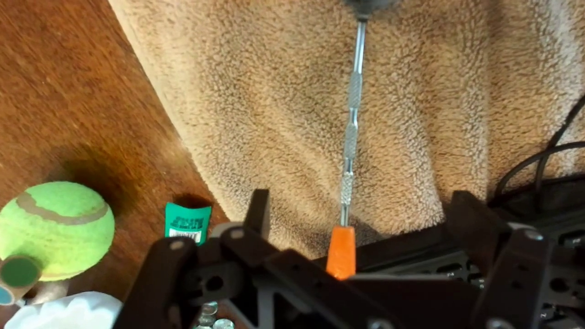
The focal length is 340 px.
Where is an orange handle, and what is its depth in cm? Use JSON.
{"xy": [342, 246], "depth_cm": 18.6}
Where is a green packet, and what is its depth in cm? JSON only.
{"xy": [185, 220], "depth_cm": 24.0}
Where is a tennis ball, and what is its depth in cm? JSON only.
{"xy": [57, 217], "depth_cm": 19.7}
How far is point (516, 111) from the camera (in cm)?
19.7
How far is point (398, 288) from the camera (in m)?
0.092
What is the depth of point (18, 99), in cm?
20.8
